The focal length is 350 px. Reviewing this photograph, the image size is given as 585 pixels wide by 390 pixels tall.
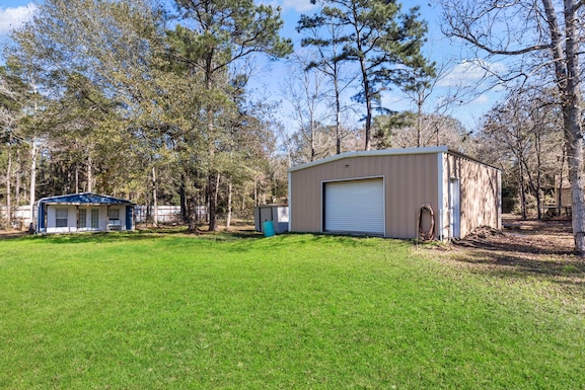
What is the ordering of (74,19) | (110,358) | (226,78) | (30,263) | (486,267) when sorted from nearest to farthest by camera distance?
(110,358) → (486,267) → (30,263) → (74,19) → (226,78)

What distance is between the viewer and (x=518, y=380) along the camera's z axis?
8.31 ft

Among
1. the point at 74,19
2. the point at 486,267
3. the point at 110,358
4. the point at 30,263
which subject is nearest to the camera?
the point at 110,358

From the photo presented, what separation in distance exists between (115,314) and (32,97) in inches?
616

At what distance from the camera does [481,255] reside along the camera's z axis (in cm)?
724

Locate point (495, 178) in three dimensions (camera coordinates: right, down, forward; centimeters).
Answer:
(777, -62, 1340)

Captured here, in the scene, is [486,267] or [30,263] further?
[30,263]

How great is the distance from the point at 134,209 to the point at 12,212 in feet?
23.9

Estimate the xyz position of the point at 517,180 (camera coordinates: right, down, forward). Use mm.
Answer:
(15081, -955, 23421)

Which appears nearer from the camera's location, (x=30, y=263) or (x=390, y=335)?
(x=390, y=335)

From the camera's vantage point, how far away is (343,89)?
777 inches

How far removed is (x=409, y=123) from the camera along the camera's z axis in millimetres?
17619

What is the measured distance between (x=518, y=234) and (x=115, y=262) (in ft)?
40.1

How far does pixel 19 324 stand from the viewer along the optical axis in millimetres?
3914

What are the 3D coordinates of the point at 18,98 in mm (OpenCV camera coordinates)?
(-13807, -4863, 17711)

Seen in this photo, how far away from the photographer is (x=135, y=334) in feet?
11.5

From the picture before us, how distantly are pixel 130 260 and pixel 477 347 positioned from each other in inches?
276

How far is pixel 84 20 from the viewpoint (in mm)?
12875

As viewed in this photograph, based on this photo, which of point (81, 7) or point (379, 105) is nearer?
point (81, 7)

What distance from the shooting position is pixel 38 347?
10.9 ft

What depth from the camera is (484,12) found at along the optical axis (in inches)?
263

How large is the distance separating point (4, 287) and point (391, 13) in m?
15.1

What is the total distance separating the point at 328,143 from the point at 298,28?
9.09m
